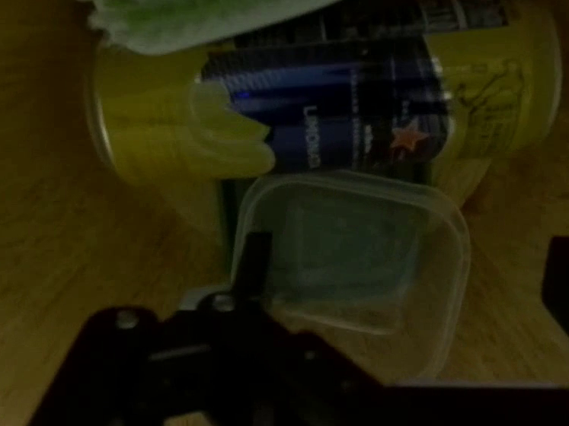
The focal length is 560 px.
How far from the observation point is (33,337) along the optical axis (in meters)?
0.196

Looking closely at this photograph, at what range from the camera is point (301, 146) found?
17.6 centimetres

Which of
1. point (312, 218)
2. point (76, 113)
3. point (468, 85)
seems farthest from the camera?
point (312, 218)

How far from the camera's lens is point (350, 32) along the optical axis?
16.3 cm

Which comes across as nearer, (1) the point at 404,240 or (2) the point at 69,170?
(2) the point at 69,170

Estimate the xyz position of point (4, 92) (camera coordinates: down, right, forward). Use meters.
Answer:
(-0.037, -0.085, 0.172)

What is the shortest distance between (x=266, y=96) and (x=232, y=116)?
12 millimetres

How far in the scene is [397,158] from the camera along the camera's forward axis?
182mm

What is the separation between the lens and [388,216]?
0.235 meters

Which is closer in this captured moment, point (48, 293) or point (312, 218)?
point (48, 293)

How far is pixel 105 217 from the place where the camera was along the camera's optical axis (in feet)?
0.744

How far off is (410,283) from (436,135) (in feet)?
0.316

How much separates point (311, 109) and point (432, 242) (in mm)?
102

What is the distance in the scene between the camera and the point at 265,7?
0.494 feet

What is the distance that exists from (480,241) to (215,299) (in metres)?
0.161

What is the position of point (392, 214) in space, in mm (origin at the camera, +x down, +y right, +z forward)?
(0, 46, 234)

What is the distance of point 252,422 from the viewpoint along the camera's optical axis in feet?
0.334

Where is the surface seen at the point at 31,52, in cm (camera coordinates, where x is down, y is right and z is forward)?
(-4.9, -7.7, 17.2)

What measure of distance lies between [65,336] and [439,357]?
14.9cm

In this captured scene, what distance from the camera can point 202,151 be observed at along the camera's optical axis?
0.578ft

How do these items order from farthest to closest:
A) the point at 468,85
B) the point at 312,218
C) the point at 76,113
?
the point at 312,218, the point at 76,113, the point at 468,85

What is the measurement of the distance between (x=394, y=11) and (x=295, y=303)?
0.136 meters
